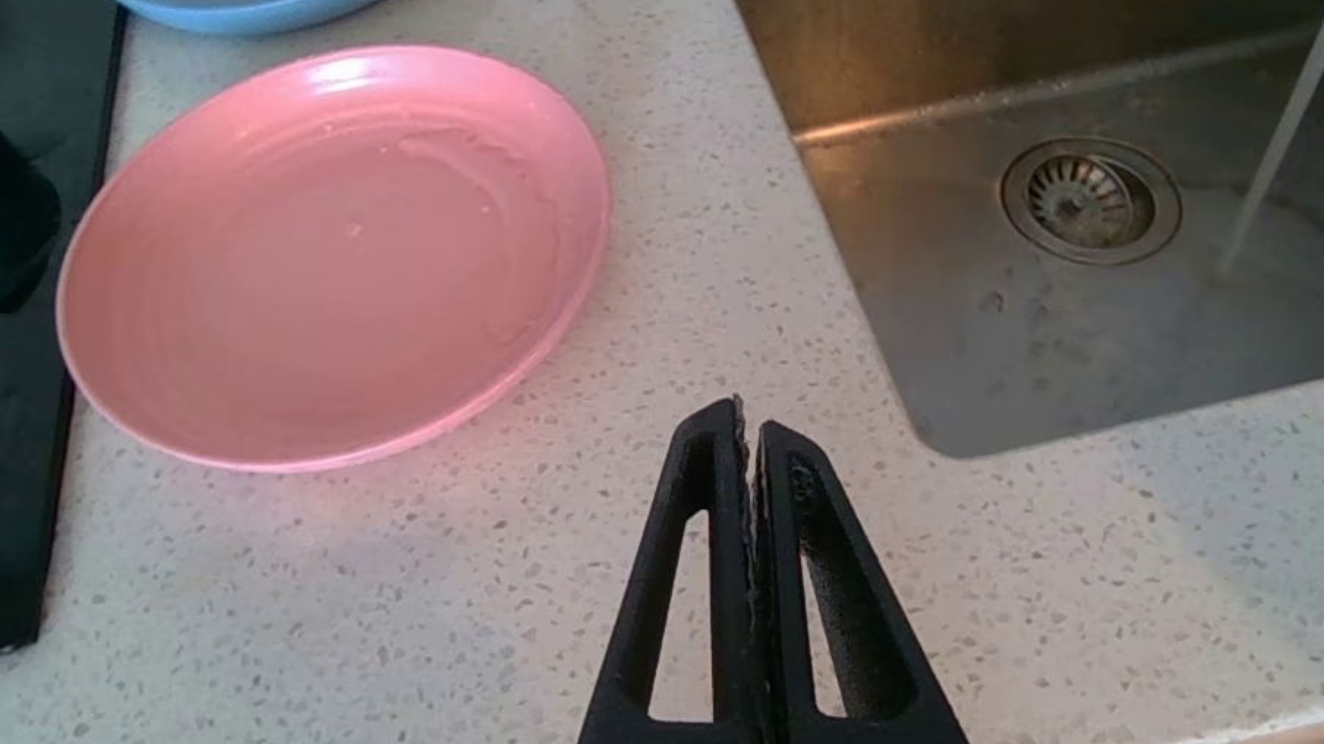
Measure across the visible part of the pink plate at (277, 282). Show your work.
Physical size ≈ 19.8 cm
Opposite edges: (67, 364), (601, 157)
Apparent size = √((601 − 67)² + (364 − 157)²) = 573 px
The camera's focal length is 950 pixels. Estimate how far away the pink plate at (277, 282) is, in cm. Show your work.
Depth = focal length × physical size ÷ apparent size = 950 × 19.8 ÷ 573 = 32.8 cm
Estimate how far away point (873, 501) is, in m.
0.298
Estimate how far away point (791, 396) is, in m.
0.322
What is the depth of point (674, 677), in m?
0.267
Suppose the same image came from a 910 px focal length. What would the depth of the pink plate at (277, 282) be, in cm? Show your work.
Depth = focal length × physical size ÷ apparent size = 910 × 19.8 ÷ 573 = 31.4 cm
